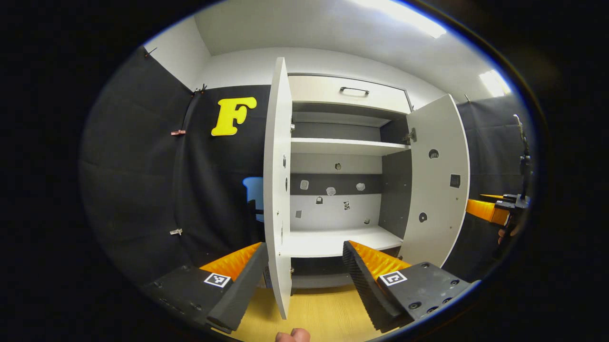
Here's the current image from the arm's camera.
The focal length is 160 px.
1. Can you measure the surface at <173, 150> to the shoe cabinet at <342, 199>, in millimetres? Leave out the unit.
983
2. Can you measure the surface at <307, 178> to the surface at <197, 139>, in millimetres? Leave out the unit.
684
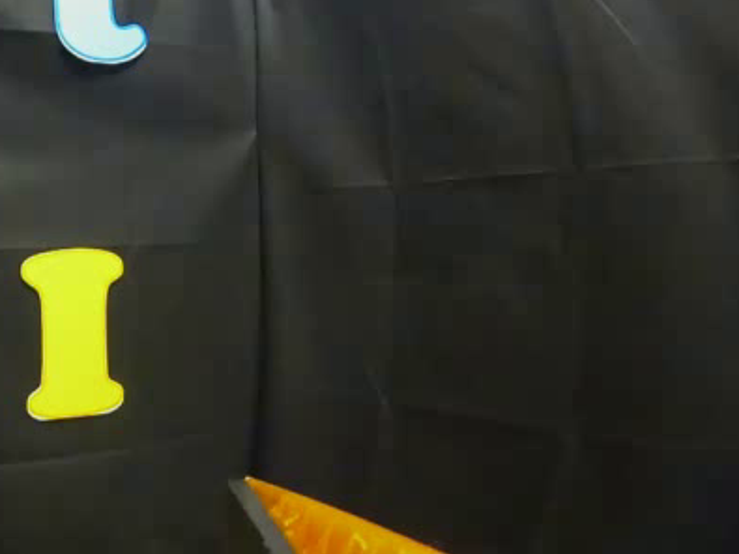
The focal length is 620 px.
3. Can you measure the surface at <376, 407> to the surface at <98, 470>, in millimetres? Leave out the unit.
443
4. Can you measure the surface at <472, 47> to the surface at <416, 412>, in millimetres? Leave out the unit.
560
